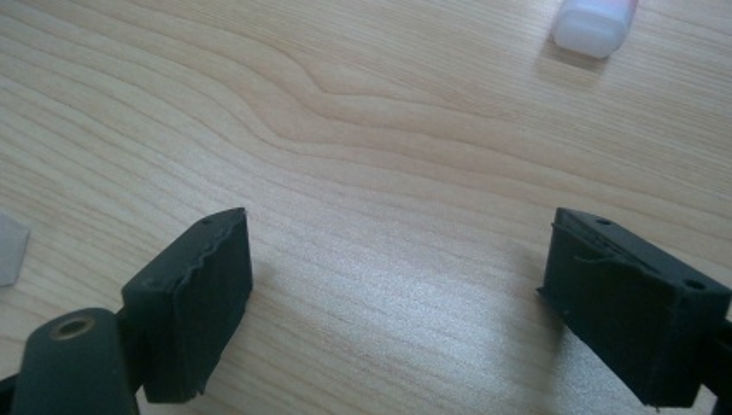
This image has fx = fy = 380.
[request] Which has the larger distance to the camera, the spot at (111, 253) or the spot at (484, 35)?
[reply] The spot at (484, 35).
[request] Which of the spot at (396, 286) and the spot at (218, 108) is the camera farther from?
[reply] The spot at (218, 108).
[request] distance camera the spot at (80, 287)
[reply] Roughly 10.1 cm.
